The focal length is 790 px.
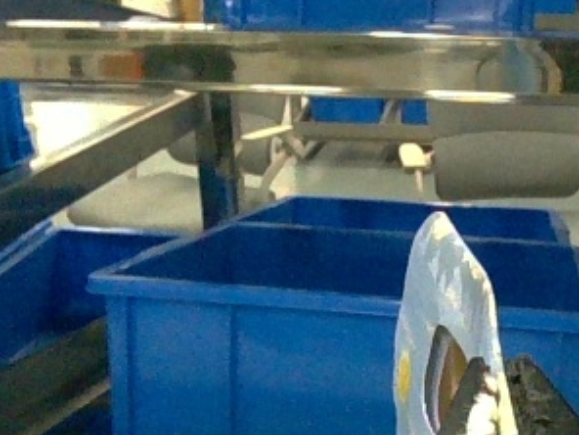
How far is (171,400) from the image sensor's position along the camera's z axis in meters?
0.754

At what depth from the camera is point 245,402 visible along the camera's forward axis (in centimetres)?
73.3

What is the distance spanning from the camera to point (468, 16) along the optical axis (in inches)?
31.01

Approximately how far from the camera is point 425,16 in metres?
0.801

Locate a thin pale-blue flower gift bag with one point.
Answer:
(429, 312)

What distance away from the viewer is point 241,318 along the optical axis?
71.5 centimetres

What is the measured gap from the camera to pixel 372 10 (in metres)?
0.819

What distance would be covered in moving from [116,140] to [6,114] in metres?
0.152

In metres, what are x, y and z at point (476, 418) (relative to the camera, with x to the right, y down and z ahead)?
(0.020, 0.021, 0.081)

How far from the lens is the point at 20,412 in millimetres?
883

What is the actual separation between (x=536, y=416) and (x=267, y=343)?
2.106 ft

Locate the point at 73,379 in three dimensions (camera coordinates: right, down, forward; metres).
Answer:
(-0.245, 0.188, 0.972)

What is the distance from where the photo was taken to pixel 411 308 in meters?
0.160
